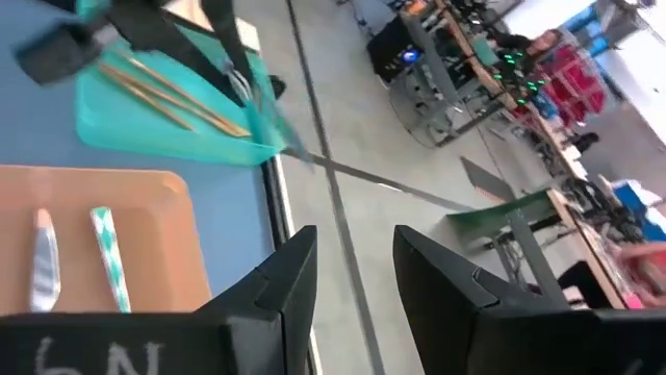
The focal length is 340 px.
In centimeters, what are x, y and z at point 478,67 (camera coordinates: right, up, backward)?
(118.8, 96.8, -270.7)

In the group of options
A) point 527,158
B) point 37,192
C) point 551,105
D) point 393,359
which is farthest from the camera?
point 527,158

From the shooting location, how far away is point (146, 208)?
0.37 metres

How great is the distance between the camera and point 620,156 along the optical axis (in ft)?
14.77

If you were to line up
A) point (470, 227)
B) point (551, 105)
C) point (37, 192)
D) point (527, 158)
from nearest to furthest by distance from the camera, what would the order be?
point (37, 192), point (470, 227), point (551, 105), point (527, 158)

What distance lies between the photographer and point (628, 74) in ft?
14.59

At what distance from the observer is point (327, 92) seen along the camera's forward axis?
8.338ft

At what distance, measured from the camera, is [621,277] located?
224.0 cm

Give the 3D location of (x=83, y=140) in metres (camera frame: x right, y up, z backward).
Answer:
(-0.272, 0.052, -0.370)

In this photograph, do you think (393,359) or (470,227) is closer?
(393,359)

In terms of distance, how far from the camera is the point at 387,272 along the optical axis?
6.425 feet

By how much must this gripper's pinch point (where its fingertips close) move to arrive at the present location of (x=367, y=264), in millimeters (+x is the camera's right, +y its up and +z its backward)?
(196, -403, -1762)

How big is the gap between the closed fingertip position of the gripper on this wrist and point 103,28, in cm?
20.5

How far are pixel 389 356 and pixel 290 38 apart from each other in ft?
7.41

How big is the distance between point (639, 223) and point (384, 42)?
289.1cm

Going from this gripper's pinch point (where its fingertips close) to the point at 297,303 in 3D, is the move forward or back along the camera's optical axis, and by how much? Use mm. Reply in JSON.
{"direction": "back", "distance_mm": 42}

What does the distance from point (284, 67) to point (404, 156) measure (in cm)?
122.4

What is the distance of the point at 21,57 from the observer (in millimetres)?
179

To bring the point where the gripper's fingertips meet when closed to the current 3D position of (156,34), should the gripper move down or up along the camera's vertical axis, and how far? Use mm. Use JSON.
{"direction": "up", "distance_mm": 108}

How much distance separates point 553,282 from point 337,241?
5.198 feet

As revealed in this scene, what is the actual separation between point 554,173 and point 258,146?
21.267 ft

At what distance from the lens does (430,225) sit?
2.56m

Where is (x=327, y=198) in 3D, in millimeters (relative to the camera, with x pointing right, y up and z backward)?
(-18, -61, -1921)

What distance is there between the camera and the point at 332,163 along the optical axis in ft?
6.97

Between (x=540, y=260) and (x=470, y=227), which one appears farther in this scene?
(x=470, y=227)

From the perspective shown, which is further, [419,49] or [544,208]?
[419,49]

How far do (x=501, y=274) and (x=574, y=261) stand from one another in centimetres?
57.9
